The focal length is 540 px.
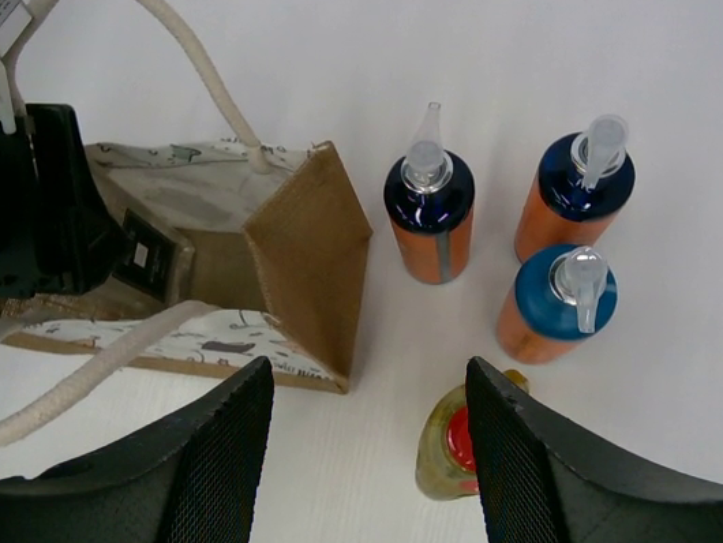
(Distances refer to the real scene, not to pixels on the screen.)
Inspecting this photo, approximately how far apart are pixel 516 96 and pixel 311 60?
0.198 m

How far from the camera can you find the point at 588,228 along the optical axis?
32.2 centimetres

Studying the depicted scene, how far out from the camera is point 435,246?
1.126ft

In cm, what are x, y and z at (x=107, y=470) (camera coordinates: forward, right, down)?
(7.5, -3.6, 2.8)

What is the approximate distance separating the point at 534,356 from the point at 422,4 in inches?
14.19

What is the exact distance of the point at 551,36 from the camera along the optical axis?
0.492 meters

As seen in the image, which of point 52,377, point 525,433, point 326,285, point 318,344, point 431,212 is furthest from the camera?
point 52,377

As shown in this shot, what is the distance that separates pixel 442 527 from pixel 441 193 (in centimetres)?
25.1

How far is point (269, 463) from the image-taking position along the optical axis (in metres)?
0.423

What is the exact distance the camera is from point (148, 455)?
0.083 m

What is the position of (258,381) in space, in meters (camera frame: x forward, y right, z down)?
(0.130, -0.025, 0.027)

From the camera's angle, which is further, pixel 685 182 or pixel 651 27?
pixel 651 27

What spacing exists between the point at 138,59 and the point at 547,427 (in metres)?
0.586

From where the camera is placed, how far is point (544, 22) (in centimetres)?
49.7

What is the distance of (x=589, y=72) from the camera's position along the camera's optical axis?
47.6cm

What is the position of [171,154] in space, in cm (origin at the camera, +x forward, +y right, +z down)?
(33.9, -11.8, -7.2)

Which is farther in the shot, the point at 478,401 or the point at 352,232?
the point at 352,232

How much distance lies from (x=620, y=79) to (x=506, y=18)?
12.0cm

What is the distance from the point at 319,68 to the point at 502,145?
19.1 centimetres

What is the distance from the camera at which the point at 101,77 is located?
1.832 feet

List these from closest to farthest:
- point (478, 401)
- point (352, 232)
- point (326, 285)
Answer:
1. point (478, 401)
2. point (326, 285)
3. point (352, 232)

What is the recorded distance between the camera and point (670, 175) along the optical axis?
43.7cm

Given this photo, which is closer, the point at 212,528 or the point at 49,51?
the point at 212,528
